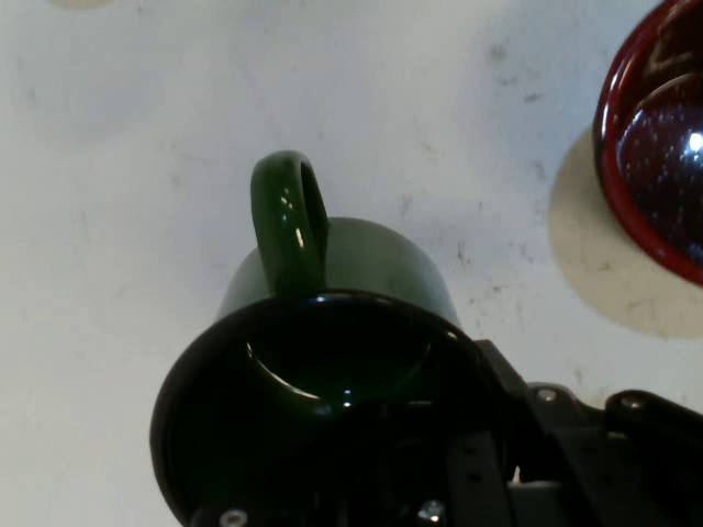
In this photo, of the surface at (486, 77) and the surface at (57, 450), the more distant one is the surface at (57, 450).
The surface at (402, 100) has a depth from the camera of 0.314 m.
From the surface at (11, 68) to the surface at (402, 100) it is 0.231 m.
